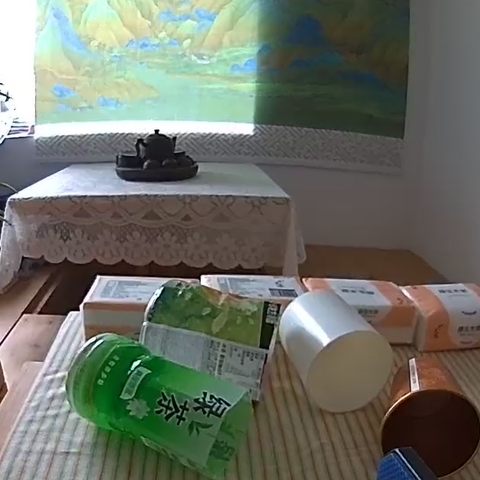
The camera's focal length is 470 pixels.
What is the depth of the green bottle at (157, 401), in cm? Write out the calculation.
Physical size ≈ 5.8 cm
Endpoints: (139, 441), (175, 362)
Size in the image = √((175 - 139)² + (441 - 362)²) = 87 px
Depth = focal length · physical size / size in the image = 470 · 5.8 / 87 = 31.3 cm
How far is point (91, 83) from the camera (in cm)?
163.4
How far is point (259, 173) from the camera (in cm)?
146.3
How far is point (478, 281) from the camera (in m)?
1.370
